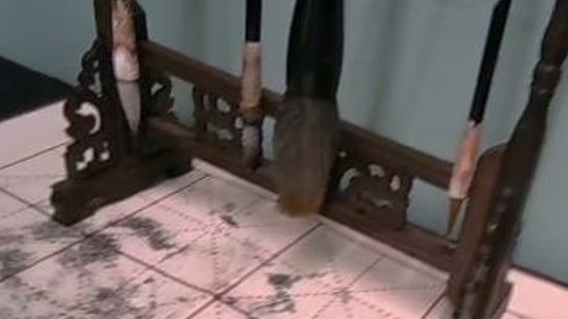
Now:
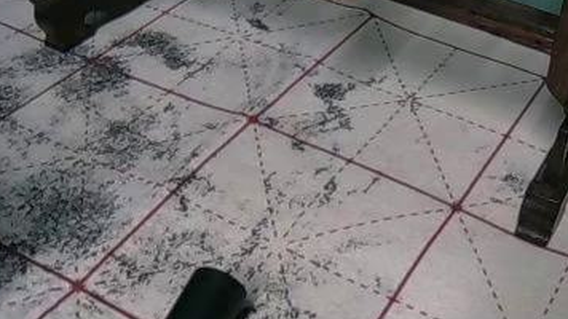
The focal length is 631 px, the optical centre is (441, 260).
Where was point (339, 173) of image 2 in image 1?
out of view
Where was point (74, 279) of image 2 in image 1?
out of view
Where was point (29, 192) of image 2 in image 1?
out of view
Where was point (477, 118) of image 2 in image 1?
[393, 312]
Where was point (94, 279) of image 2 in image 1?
out of view
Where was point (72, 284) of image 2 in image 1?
out of view
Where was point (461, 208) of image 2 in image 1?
out of view
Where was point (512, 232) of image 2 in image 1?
out of view
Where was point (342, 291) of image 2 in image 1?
out of view
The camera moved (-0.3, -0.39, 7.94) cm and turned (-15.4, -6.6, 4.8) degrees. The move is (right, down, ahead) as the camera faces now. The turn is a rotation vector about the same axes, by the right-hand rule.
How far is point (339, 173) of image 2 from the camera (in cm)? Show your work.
Same point in image 1: out of view, so can't triangulate
Estimated depth ≈ 25.6 cm
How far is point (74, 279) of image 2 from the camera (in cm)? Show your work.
Same point in image 1: out of view, so can't triangulate
Estimated depth ≈ 21.9 cm
